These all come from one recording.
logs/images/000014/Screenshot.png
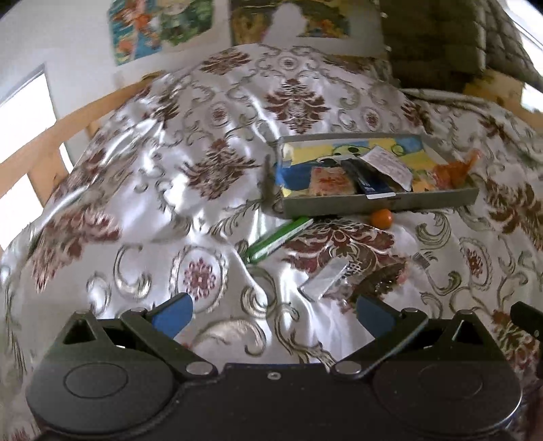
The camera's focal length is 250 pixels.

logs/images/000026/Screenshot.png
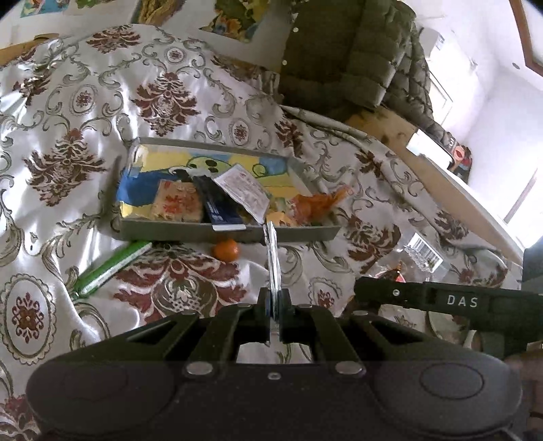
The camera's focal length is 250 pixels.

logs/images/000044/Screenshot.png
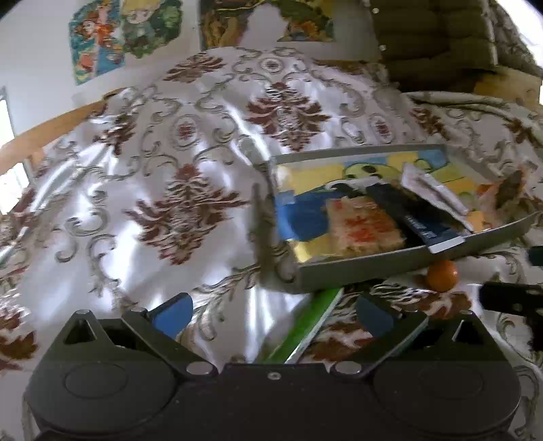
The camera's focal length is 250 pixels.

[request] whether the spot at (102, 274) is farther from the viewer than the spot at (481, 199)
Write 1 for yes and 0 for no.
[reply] 0
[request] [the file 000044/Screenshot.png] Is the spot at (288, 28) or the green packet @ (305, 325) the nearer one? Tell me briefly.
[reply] The closer one is the green packet @ (305, 325).
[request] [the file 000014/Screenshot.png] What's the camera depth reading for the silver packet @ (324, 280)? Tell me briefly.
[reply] Looks like 28.4 cm.
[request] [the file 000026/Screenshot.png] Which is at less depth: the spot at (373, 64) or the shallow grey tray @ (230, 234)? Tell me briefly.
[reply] Closer: the shallow grey tray @ (230, 234)
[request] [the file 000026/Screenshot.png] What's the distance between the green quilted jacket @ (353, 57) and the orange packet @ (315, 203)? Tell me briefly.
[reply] I'd say 55.6 cm.
